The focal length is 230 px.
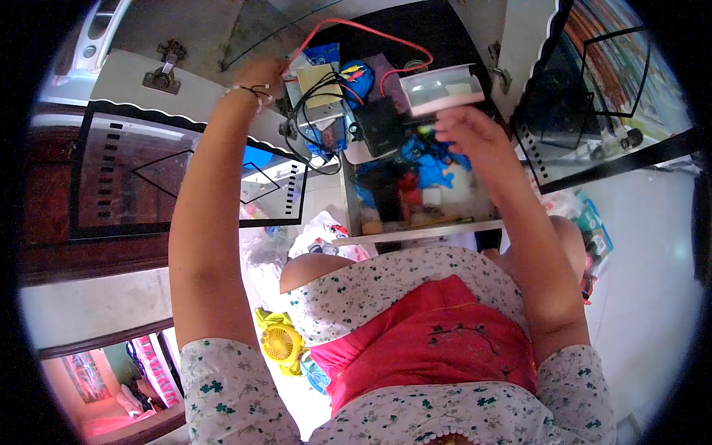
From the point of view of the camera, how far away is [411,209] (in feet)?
1.988

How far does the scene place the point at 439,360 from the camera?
0.258 meters

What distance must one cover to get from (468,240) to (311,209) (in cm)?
58.6

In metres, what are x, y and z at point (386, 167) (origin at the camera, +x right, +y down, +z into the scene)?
(0.060, -0.156, 0.575)

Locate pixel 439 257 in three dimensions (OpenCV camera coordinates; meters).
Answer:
(0.161, 0.063, 0.459)

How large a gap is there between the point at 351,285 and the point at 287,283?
0.113 meters

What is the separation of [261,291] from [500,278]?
83.5 cm

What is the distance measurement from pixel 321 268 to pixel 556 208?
68.2 centimetres

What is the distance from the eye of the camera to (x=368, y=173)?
607mm

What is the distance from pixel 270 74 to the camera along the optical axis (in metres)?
0.380

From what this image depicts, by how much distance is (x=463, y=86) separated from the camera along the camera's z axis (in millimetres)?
367

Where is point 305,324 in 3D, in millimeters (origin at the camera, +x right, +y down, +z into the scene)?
(-100, 167, 362)

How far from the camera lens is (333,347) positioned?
0.355 meters

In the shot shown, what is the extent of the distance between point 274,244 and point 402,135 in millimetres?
616

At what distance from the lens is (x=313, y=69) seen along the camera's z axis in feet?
1.279

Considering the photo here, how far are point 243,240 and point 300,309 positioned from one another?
2.150 ft

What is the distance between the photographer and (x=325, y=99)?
39.4 centimetres

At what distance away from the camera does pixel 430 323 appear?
1.120ft
